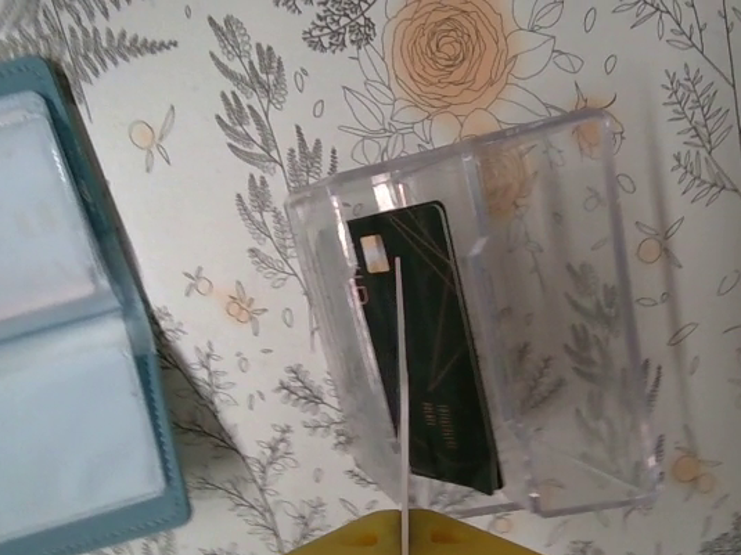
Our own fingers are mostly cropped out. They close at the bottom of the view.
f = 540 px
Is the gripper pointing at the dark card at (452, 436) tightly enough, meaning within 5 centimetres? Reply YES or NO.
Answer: YES
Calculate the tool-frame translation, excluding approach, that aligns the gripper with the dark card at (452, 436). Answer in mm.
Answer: Move 15 millimetres to the right and 22 millimetres down.
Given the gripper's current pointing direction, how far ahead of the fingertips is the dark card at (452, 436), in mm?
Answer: The dark card at (452, 436) is 59 millimetres ahead.
